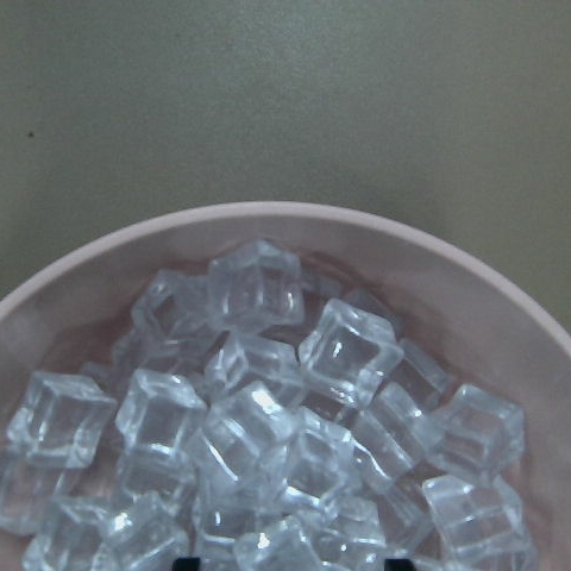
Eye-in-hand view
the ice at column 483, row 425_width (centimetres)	3
